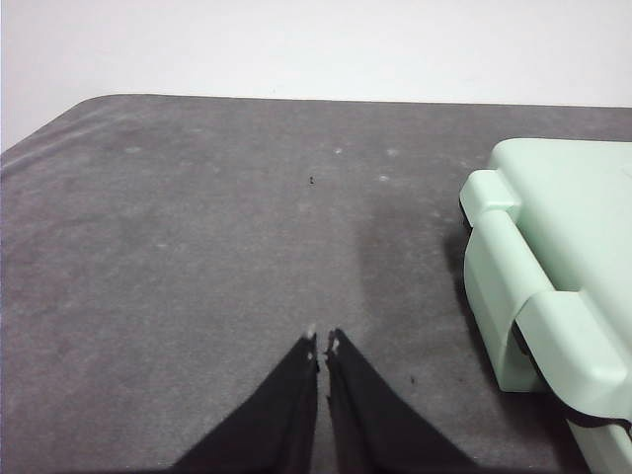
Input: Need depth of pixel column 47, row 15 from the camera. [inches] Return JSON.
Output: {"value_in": 24.2}
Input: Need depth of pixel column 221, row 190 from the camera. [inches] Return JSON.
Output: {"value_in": 17.2}
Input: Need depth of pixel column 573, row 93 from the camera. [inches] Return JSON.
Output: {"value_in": 26.7}
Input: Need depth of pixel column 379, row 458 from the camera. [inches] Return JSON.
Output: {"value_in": 2.7}
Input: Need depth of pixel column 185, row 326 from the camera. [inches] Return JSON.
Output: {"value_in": 11.2}
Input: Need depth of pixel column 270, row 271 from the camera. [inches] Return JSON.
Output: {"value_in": 13.1}
